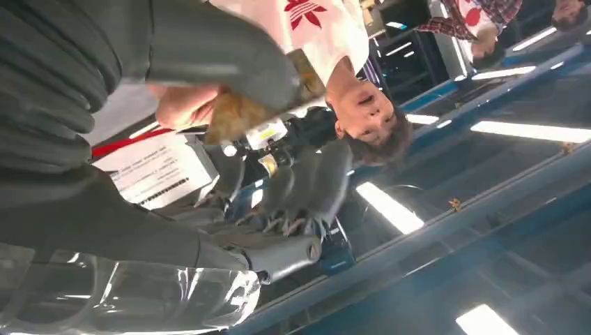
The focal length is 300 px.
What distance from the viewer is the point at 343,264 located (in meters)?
1.94

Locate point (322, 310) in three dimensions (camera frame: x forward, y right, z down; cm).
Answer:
(205.5, 17.5, 96.0)

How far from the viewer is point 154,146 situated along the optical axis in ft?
15.37

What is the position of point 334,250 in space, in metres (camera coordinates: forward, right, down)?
(1.941, 0.241, 0.522)

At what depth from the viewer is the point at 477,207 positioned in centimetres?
211.5

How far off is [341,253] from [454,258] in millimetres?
737

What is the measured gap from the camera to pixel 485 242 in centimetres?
193.7

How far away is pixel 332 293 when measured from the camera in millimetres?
2054

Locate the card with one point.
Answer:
[233, 117]

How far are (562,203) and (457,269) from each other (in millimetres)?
771

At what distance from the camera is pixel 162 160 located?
15.501 ft

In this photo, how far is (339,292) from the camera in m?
2.06

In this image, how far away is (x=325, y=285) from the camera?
203.1cm

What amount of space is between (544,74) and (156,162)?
17.399 feet

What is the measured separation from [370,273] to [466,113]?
2.58 metres
